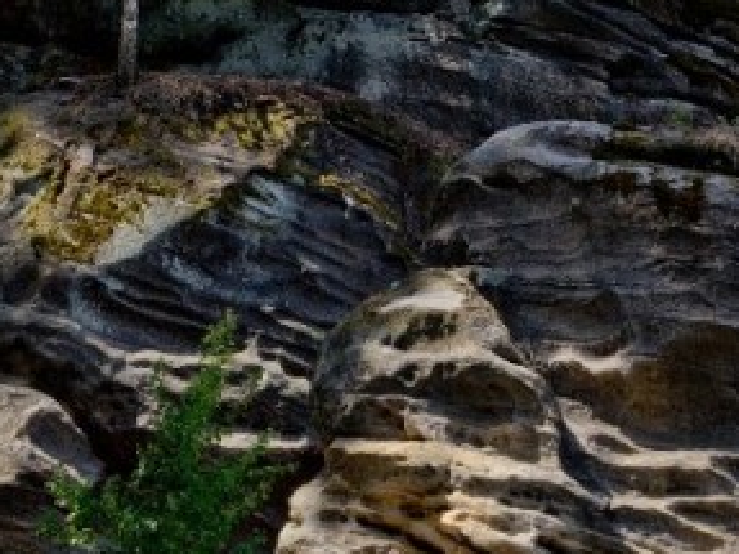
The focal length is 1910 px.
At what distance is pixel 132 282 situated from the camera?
1591cm

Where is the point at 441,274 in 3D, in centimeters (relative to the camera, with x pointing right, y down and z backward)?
(59, -2, -1560)

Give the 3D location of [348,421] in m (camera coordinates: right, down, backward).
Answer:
(-0.16, 1.11, -14.71)

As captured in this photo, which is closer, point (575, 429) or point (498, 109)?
point (575, 429)

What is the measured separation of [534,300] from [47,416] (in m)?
3.98

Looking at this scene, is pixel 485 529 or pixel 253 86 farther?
pixel 253 86

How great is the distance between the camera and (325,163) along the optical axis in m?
17.4

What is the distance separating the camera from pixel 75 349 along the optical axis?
1547 centimetres

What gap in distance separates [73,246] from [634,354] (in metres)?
4.76

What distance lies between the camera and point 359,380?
48.6 feet

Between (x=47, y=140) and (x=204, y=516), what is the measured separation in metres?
5.43

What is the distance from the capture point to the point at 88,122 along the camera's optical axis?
1718 cm

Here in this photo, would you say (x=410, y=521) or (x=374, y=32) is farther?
(x=374, y=32)

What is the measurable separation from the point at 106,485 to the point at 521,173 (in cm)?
496

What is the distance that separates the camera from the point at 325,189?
17.1 metres

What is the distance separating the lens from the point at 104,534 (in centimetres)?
1287

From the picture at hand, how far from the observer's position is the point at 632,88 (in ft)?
63.6

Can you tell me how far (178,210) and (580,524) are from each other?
15.1 ft

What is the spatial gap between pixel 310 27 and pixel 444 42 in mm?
1359

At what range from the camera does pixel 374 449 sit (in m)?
14.4

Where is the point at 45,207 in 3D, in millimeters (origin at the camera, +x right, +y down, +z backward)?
(-2758, -590, -16416)
